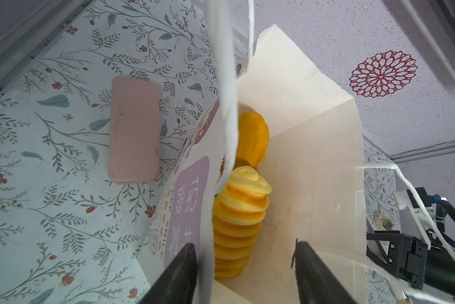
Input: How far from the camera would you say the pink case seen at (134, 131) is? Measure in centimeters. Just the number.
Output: 30.0
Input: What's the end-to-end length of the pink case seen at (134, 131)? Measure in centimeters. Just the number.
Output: 16.2
